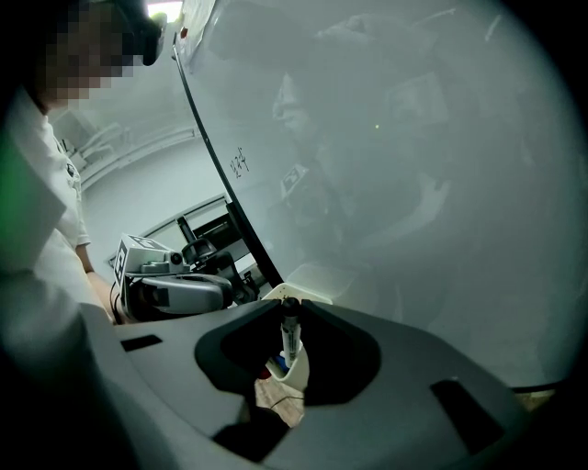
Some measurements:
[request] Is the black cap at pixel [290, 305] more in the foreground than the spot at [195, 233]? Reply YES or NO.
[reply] YES.
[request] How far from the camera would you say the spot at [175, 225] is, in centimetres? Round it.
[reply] 173cm.
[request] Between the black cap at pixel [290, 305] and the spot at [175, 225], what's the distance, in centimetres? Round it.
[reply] 243cm.
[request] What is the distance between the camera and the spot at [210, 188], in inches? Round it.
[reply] 78in.
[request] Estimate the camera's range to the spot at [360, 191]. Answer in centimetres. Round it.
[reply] 8cm.
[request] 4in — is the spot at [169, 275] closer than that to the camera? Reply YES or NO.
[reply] NO.
